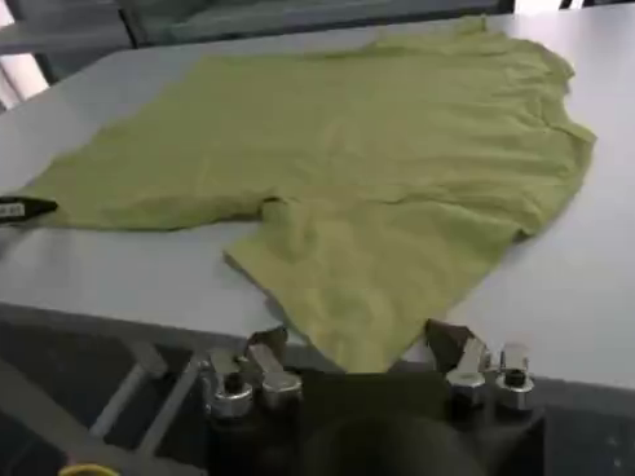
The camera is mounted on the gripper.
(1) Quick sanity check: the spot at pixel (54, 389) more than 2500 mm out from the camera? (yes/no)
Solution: no
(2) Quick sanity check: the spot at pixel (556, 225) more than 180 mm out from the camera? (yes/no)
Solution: yes
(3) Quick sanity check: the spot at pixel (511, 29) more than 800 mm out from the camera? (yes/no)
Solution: no
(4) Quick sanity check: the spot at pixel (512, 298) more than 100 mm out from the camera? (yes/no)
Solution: yes
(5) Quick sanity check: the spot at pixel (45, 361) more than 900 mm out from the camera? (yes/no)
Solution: yes
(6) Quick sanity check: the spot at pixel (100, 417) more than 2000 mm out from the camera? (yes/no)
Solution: no
